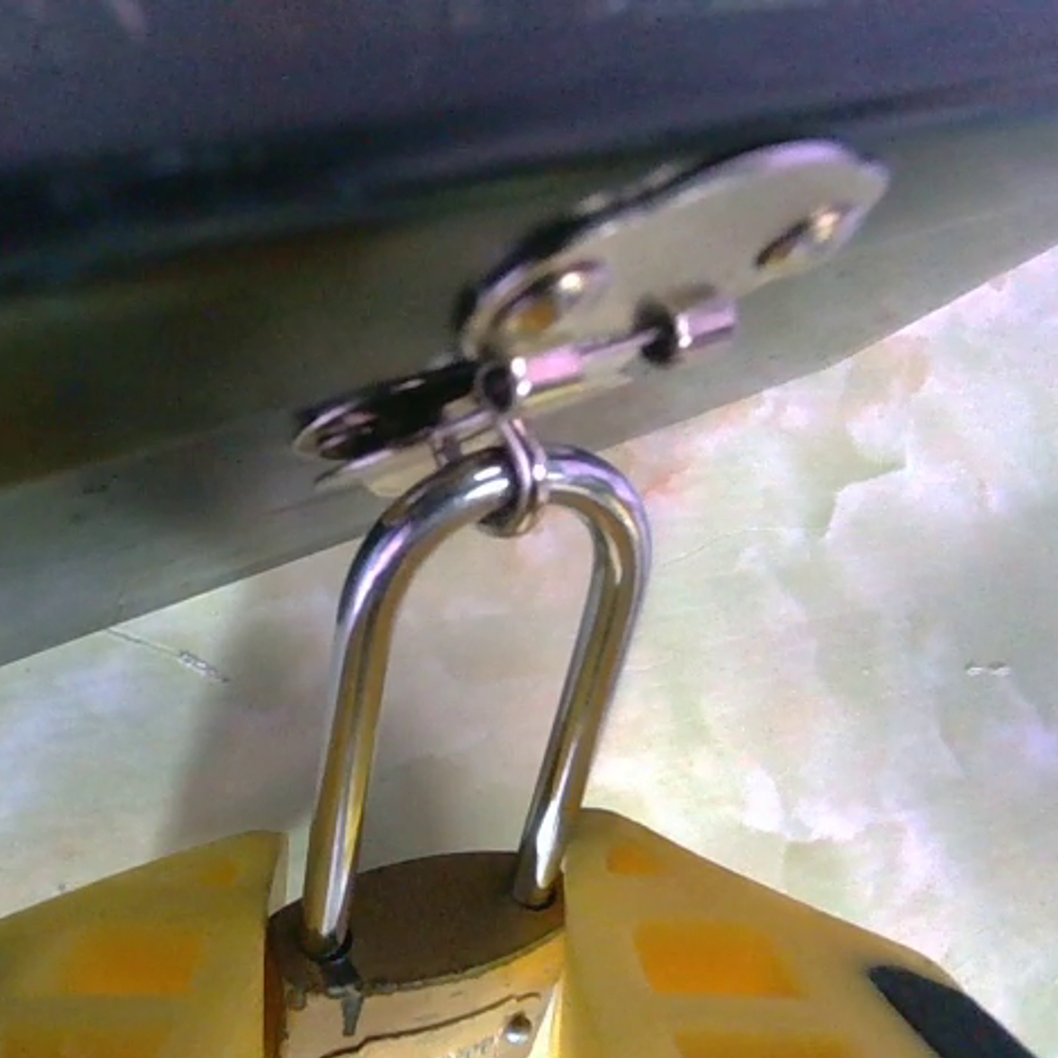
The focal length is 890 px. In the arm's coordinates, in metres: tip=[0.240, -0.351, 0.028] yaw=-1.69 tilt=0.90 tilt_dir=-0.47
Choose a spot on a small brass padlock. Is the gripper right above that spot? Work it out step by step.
Small brass padlock: pixel (441, 980)
Going straight down, the gripper lands at: (409, 817)
Gap right in the image ≈ -0.002 m
Gap up in the image ≈ -0.013 m
Image right, in the arm's axes = (cos(yaw), sin(yaw)) = (cos(-1.69), sin(-1.69)) = (-0.119, -0.993)
Image up, in the arm's axes = (-sin(yaw), cos(yaw)) = (0.993, -0.119)
Move = gap right × image right + gap up × image up = -0.002 × (-0.119, -0.993) + (-0.013) × (0.993, -0.119) = (-0.013, 0.004) m
Goal = tip + move = (0.240, -0.351) + (-0.013, 0.004) = (0.227, -0.347) m
Length of the move = √((-0.013)² + 0.004²) = 0.014 m
Lined up (within 0.02 m)? 0.014 < 0.02, so yes
